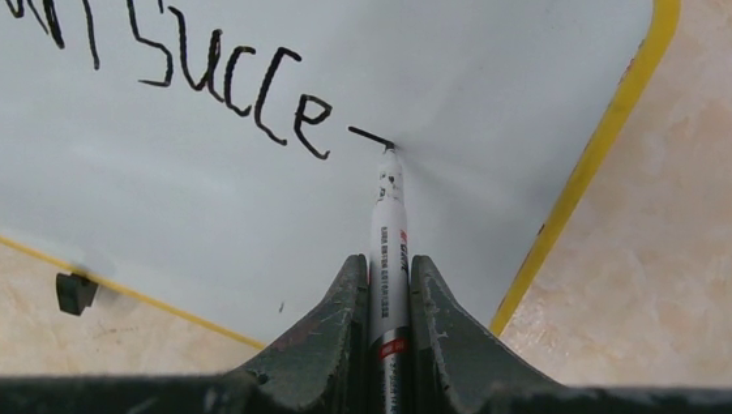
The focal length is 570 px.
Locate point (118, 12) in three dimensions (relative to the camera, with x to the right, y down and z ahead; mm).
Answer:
(-84, -66, 195)

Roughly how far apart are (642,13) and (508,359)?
0.329ft

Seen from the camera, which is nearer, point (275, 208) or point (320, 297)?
point (275, 208)

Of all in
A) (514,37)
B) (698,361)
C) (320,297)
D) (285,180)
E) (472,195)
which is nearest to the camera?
(514,37)

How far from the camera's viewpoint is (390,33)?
162 millimetres

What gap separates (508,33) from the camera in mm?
149

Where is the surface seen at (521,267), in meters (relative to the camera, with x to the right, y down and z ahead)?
(0.059, 0.023, 0.210)

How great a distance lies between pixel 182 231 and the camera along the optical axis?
282 millimetres

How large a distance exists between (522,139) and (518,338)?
0.692ft

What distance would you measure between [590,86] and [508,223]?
62 millimetres

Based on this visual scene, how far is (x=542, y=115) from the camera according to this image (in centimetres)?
16.2

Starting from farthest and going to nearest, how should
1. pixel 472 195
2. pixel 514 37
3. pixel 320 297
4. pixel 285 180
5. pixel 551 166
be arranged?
pixel 320 297 → pixel 285 180 → pixel 472 195 → pixel 551 166 → pixel 514 37

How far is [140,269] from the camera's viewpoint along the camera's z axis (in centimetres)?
33.0

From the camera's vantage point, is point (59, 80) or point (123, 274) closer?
point (59, 80)

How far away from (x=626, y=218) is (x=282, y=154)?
0.751 ft

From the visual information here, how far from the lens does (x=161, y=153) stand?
0.242 metres

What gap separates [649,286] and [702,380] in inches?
2.58

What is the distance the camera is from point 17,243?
1.202 feet

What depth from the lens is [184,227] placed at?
27.9 centimetres

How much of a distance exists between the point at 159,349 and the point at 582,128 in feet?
1.046

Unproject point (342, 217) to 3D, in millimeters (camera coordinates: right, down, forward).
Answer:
(-9, 4, 227)

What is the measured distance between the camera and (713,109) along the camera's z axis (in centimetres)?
32.7

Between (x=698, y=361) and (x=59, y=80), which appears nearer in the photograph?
(x=59, y=80)
